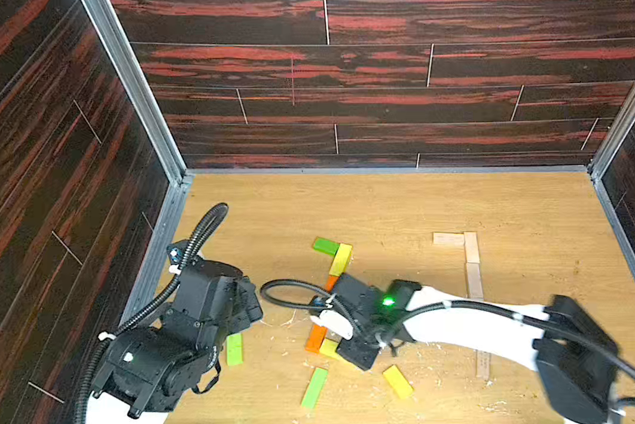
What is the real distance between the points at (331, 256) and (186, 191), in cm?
47.5
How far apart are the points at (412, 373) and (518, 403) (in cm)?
20.9
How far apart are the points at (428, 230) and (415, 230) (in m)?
0.031
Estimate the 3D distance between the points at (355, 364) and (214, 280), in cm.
35.2
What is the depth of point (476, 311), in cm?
54.0
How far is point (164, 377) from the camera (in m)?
0.425
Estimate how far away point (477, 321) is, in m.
0.530
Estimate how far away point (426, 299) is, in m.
0.591
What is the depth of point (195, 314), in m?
0.480
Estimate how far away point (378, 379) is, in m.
0.874
